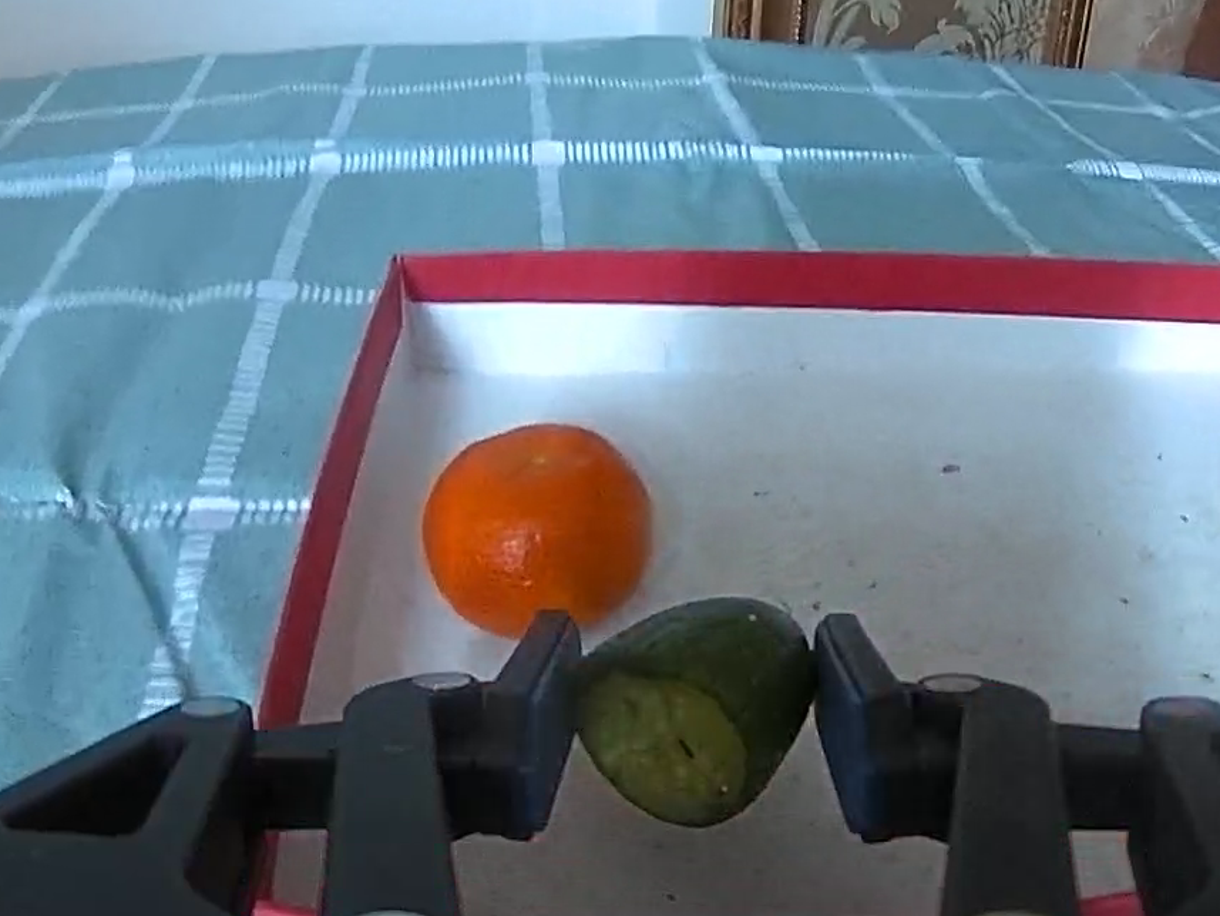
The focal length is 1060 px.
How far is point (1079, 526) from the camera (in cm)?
24.5
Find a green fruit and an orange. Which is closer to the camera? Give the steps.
Green fruit: pixel (695, 700), depth ≈ 12.7 cm
Orange: pixel (535, 520), depth ≈ 18.9 cm
Depths: 12.7 < 18.9
Closer to the camera: green fruit
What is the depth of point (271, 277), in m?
0.32
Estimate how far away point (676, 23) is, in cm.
82.1
